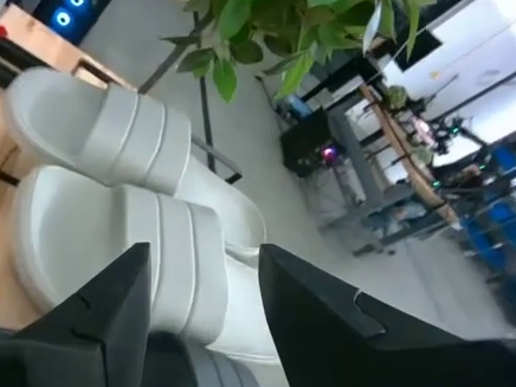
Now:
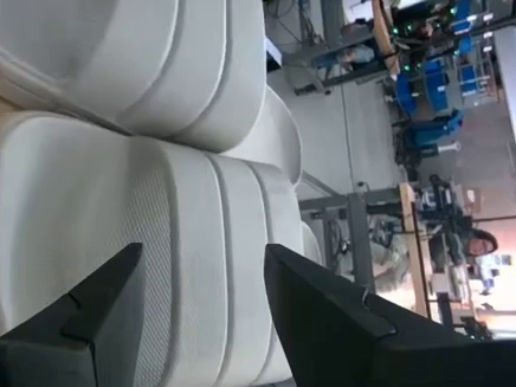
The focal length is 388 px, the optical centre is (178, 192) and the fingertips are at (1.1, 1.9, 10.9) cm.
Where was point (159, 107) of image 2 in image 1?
[124, 168]
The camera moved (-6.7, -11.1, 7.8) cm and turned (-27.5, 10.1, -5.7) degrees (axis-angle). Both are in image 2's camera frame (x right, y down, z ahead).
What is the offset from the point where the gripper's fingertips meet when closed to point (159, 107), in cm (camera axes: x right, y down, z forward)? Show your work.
Same point in image 1: (124, 168)
Lens distortion: small
With the camera's turn undone = (124, 168) rotated by (27.5, -10.1, 5.7) degrees = (48, -59)
Parallax in y = -59 - 107 = -166 px
Pixels from centre = -59 - 192 = -251 px
Depth = (focal length · move down - pixels from centre · move ahead) / parallax = (388 · (-11.1) - (-251) · 7.8) / (-166) = (-4306.8 - (-1957.8)) / (-166) = -2349 / (-166) = 14.2 cm
Right of the camera = (x - centre x) · depth / focal length = (159 - 178) · 14.2 / 388 = -0.7 cm
Down from the camera = (y - centre y) · depth / focal length = (107 - 192) · 14.2 / 388 = -3.1 cm
Offset = (right, down, depth) - fingertips = (-0.7, -3.1, 14.2) - (1.1, 1.9, 10.9) = (-1.8, -5.0, 3.3) cm
Would closing now pinch that exact spot? no
